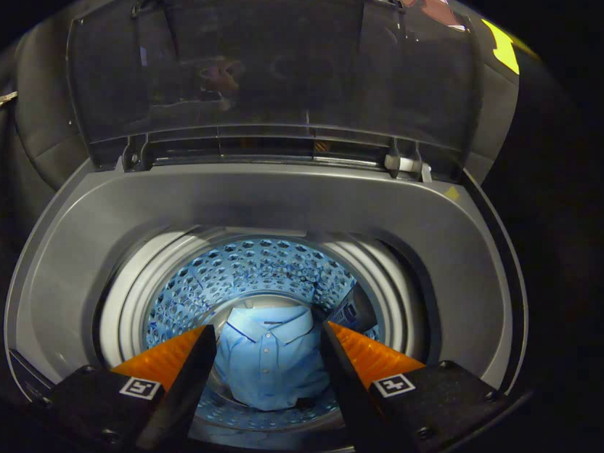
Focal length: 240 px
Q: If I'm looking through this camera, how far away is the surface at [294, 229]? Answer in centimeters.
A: Roughly 19.3 cm.
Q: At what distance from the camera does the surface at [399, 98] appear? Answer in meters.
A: Roughly 0.134 m.
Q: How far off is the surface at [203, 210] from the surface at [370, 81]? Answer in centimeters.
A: Roughly 16.7 cm.
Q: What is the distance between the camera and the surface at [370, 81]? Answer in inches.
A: Roughly 5.0 in.
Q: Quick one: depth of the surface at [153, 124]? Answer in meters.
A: Roughly 0.145 m.
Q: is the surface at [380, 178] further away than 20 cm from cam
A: No.
